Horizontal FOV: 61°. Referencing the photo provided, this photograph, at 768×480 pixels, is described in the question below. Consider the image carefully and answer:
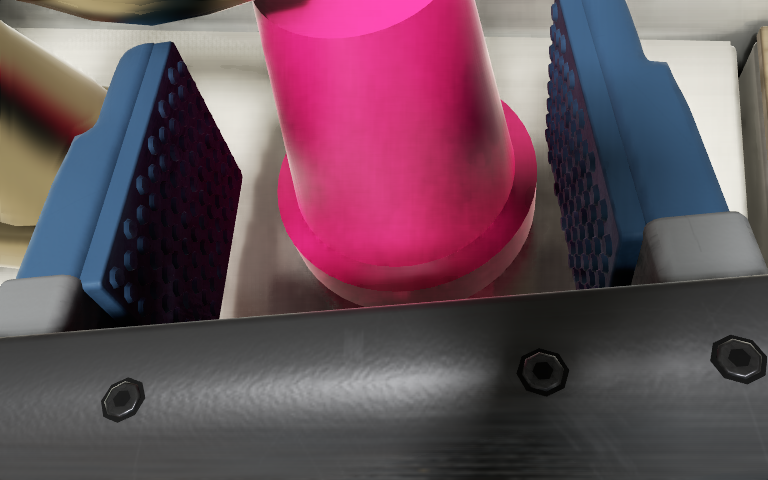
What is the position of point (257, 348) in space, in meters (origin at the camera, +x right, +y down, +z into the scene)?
(-0.013, 0.012, 0.070)

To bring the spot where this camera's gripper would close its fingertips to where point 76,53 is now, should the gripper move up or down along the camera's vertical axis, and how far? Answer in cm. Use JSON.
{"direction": "up", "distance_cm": 3.2}

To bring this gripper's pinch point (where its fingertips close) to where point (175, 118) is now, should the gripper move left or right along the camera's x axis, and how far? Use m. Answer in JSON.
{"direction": "left", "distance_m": 0.035}

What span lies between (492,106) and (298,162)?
0.039m

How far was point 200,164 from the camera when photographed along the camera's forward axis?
0.124 metres

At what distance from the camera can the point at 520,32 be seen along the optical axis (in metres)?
0.187

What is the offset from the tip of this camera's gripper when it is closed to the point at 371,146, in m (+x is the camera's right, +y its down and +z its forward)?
(0.000, 0.012, -0.015)

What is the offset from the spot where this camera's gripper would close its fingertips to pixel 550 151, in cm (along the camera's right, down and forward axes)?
(3.5, 1.1, 0.4)

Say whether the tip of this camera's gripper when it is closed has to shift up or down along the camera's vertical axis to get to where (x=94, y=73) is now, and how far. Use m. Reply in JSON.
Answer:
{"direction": "up", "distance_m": 0.024}

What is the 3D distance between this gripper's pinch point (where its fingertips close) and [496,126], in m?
0.025

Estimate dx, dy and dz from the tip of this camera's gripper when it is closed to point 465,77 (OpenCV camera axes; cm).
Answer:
(1.6, 0.1, -1.7)

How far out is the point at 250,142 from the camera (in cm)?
18.3

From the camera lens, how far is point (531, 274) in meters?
0.151

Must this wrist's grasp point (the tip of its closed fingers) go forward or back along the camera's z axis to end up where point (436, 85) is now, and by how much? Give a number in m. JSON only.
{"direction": "back", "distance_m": 0.021}

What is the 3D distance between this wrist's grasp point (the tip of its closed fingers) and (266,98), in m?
0.071

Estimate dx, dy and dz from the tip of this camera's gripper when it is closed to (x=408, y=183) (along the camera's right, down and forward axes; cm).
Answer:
(0.6, 1.8, -0.7)

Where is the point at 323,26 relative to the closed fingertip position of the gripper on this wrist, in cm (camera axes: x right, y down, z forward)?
(-0.7, -0.3, -3.1)

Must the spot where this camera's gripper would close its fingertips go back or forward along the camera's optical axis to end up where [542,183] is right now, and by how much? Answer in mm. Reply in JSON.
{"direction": "forward", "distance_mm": 34}

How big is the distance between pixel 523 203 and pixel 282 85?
0.062 metres

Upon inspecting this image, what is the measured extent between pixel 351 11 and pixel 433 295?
0.067m
